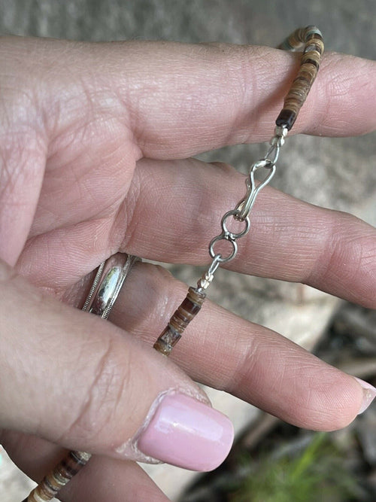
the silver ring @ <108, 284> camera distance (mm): 194
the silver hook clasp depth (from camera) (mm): 177
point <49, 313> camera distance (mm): 145
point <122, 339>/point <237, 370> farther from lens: point <237, 370>
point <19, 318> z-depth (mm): 143
